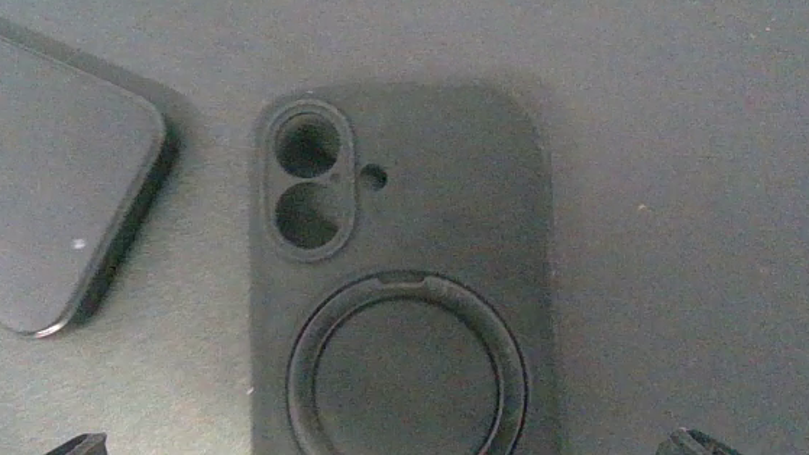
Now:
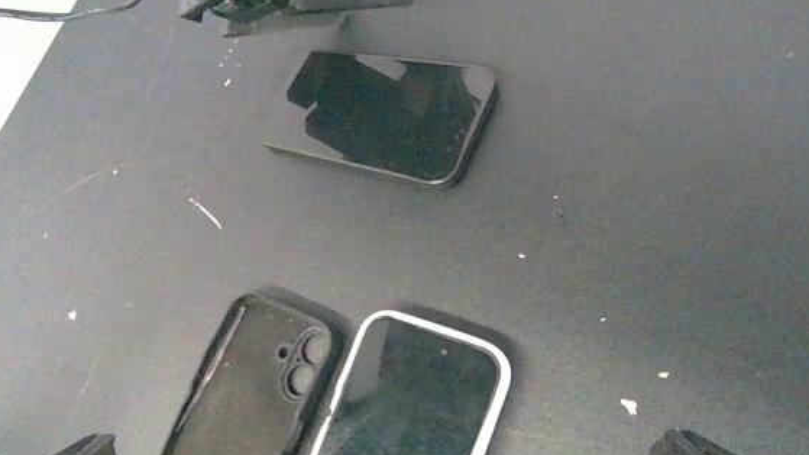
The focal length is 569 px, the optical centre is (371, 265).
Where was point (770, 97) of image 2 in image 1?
[603, 282]
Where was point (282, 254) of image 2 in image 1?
out of view
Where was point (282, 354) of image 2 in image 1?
out of view
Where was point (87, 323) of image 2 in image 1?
out of view
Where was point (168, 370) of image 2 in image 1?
out of view
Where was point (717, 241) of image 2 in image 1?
out of view
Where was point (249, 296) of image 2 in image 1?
out of view
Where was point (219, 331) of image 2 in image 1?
out of view
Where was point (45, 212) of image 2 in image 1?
out of view
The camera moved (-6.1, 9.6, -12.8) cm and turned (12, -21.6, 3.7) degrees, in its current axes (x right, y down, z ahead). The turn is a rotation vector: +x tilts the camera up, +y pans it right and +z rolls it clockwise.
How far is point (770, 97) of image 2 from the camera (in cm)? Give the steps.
Same point in image 1: (603, 282)
Lens distortion: small
With the camera's turn undone = (603, 282) rotated by (-12, 21.6, -3.7) degrees = (936, 400)
Shift in y = 400 − 97 = 303 px
Pixels from centre = 400 − 265 = 135 px
Depth = (focal length × move down − pixels from centre × move ahead) / shift = (569 × 9.6 − 135 × (-12.8)) / 303 = (5462.4 − (-1728)) / 303 = 7190.4 / 303 = 23.7 cm
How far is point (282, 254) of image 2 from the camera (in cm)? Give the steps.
Same point in image 1: out of view, so can't triangulate
Depth by eye ≈ 33.3 cm
